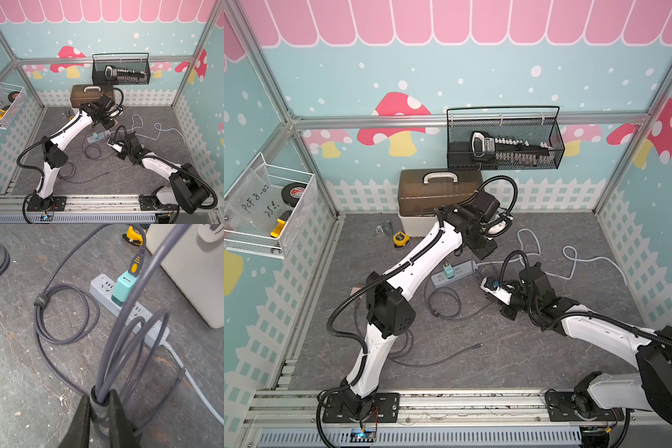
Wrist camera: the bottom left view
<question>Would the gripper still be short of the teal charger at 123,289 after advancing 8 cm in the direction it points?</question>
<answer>Yes.</answer>
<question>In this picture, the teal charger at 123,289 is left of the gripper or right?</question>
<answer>Right.</answer>
